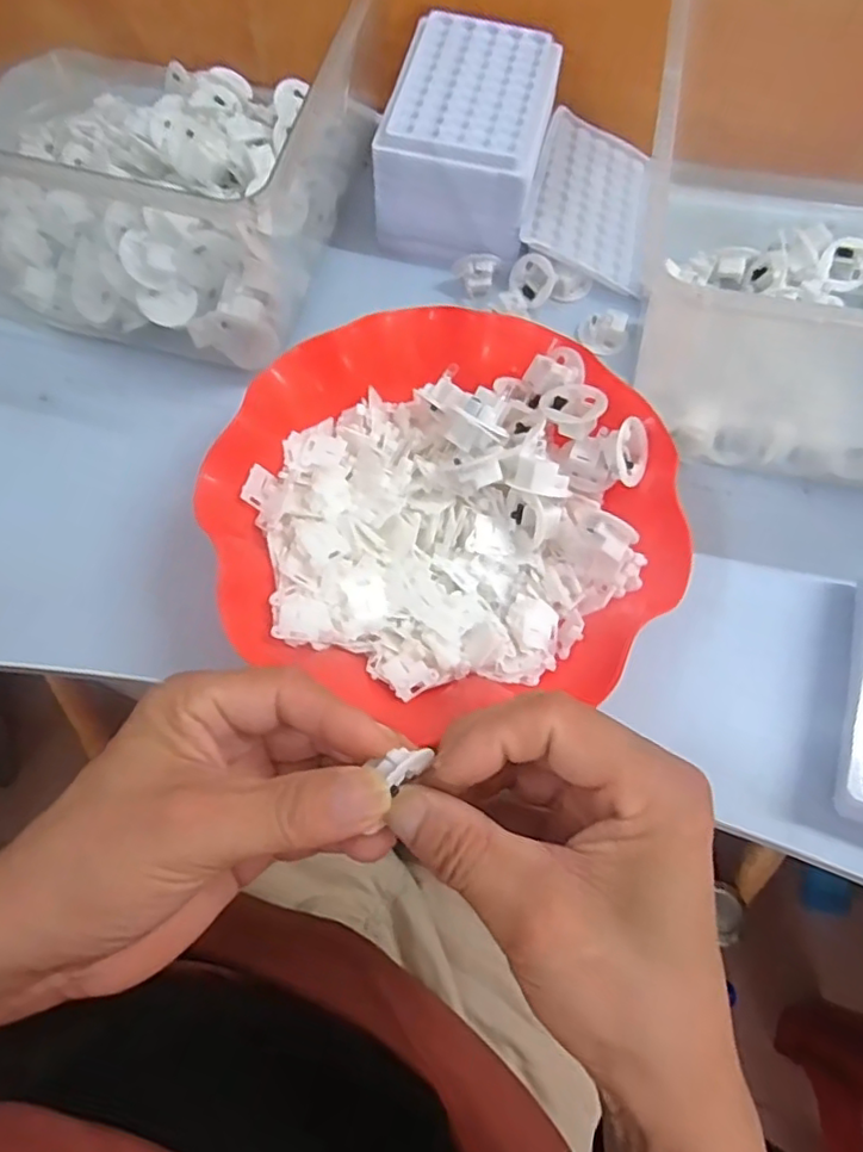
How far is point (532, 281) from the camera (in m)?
0.453
